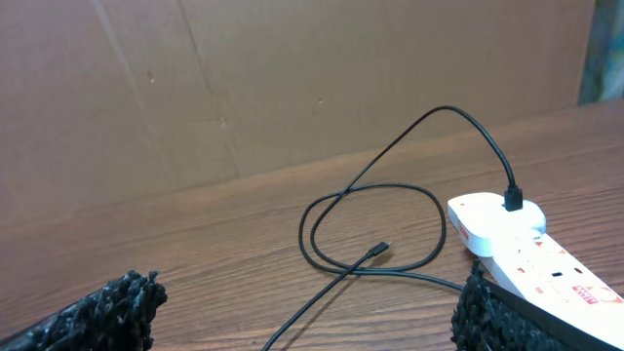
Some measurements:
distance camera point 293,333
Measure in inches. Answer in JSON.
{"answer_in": 11.6}

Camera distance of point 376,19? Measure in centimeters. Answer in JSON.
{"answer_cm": 53.2}

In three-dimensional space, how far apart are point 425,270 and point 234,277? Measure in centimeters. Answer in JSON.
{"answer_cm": 21.9}

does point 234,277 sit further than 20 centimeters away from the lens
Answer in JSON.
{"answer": true}

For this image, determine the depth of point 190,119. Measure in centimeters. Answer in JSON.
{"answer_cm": 60.7}

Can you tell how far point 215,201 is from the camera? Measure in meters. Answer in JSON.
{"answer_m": 0.576}

